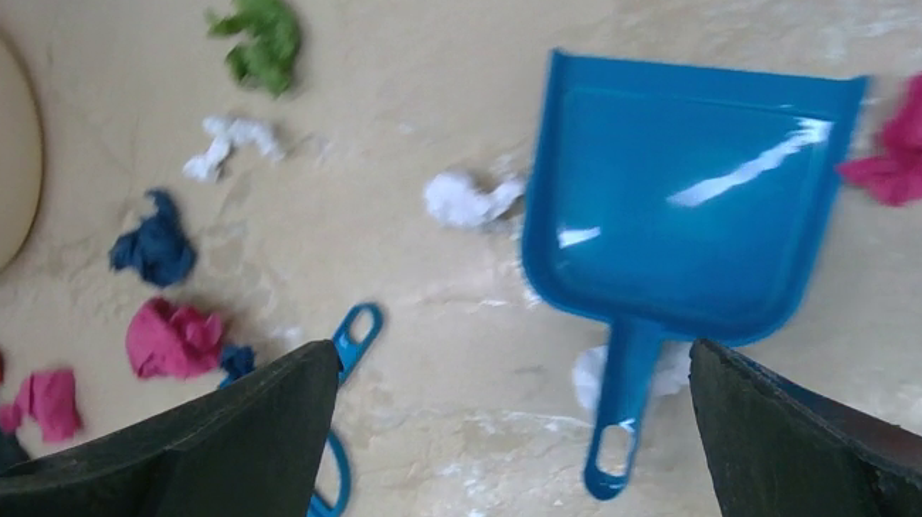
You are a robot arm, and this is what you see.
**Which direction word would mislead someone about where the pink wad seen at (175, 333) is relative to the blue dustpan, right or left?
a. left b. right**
b. right

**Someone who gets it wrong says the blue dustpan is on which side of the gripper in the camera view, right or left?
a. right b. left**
b. left

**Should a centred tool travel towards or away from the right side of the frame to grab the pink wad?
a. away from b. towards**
a. away from

